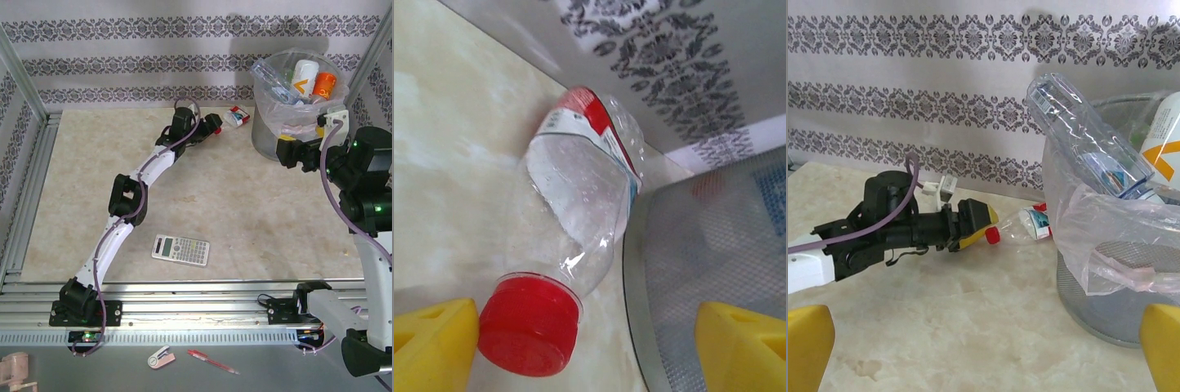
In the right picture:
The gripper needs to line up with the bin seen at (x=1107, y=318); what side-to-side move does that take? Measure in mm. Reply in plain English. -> Lining my fingers up with the bin seen at (x=1107, y=318) takes a sideways move of 170 mm right.
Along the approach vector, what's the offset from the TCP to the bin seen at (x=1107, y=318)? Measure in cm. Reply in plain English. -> Moving straight along its axis, the tool tip reaches the level of the bin seen at (x=1107, y=318) after 25.6 cm.
